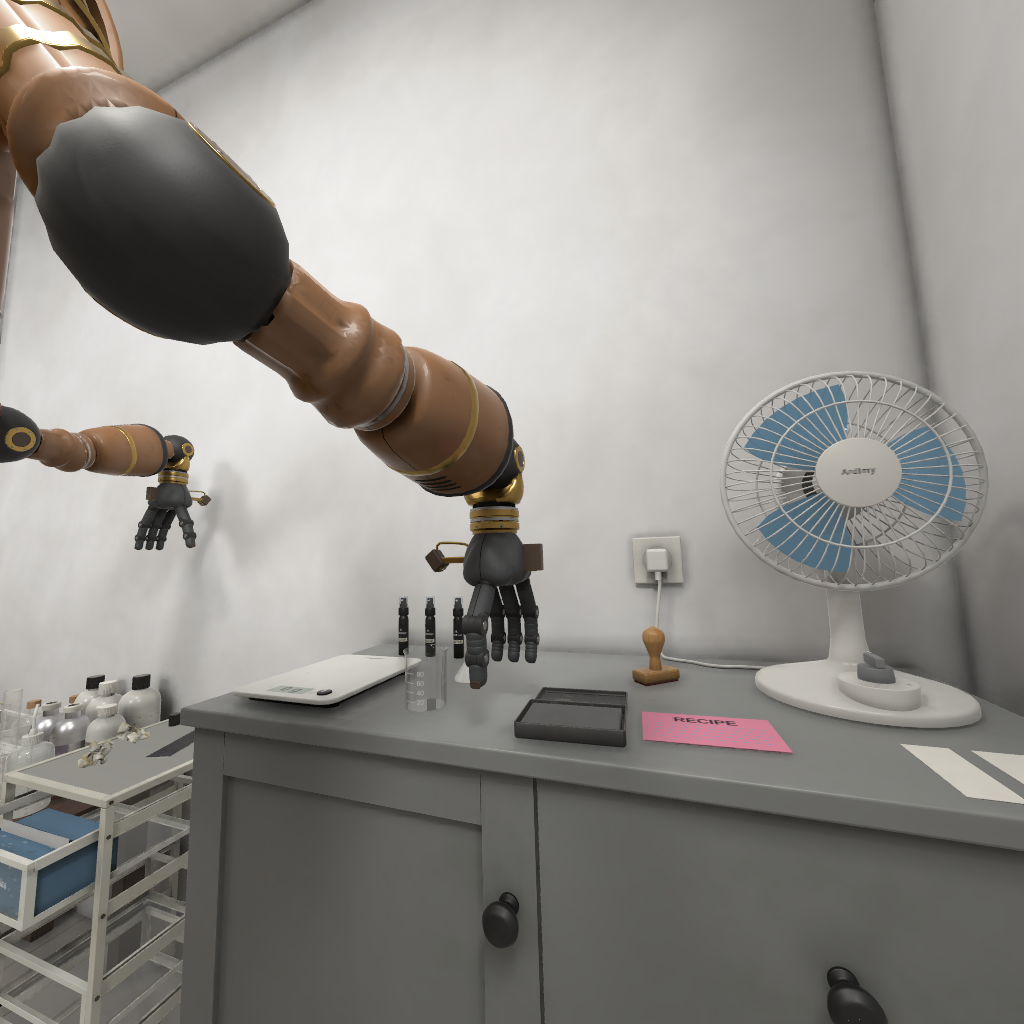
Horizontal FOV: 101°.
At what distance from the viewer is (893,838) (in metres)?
0.31

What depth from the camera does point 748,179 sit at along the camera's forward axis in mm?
775

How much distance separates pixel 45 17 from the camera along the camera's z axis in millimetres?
216

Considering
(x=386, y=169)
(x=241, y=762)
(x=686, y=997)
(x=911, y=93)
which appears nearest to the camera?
(x=686, y=997)

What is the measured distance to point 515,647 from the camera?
0.54m

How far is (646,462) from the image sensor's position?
787 millimetres

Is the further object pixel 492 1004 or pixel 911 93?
pixel 911 93

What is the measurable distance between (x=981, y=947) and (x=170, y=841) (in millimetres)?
1156

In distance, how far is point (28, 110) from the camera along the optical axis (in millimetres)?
185

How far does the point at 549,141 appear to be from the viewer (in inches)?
36.25

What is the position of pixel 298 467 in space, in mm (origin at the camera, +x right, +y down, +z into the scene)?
(-546, -114, 1072)

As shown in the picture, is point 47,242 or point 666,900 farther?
point 47,242

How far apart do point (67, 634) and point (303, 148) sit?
1636 millimetres

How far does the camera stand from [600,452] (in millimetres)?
818

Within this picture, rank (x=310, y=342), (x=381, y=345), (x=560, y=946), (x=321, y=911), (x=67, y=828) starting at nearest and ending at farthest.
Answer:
(x=310, y=342) < (x=381, y=345) < (x=560, y=946) < (x=321, y=911) < (x=67, y=828)

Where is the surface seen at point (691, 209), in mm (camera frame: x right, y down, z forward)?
(344, -581, 804)

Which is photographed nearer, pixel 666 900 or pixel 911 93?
pixel 666 900

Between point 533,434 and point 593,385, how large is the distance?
15.3 cm

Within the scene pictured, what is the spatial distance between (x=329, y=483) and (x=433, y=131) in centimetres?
90.3

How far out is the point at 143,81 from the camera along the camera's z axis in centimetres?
141.8

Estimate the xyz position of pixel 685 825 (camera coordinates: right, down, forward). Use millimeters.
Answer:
(146, 263, 352)

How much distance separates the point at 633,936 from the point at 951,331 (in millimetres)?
850

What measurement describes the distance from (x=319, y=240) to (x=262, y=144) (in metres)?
0.44
